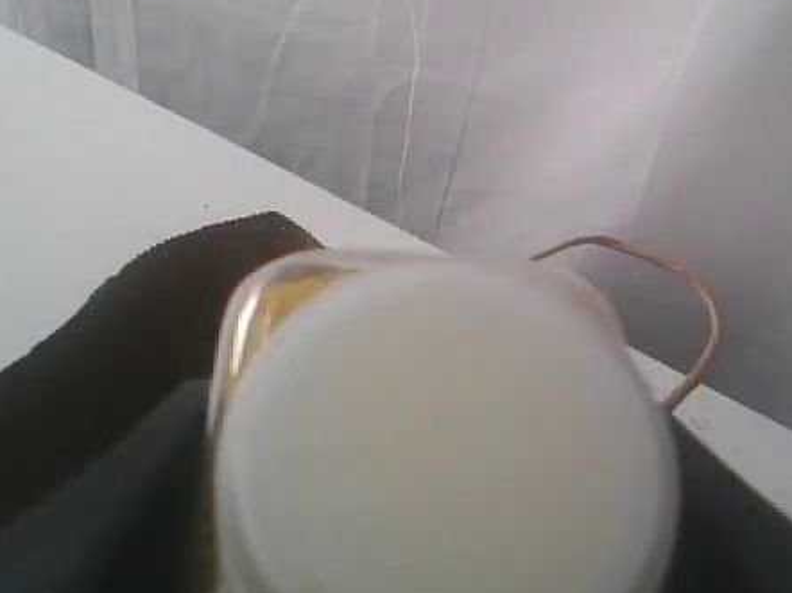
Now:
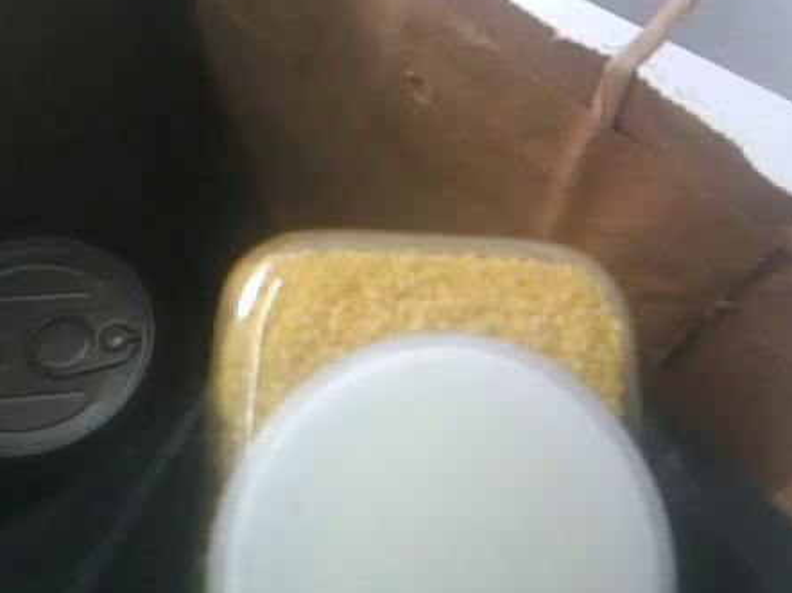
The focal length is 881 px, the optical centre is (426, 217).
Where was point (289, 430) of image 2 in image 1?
moved
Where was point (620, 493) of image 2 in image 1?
moved
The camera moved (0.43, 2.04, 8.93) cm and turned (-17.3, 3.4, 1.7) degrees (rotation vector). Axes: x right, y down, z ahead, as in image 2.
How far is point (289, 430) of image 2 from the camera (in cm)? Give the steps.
Match in image 1: it moved, so can't triangulate
Depth by eye ≈ 7.2 cm
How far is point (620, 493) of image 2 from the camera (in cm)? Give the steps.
Match in image 1: it moved, so can't triangulate
Depth by eye ≈ 7.2 cm
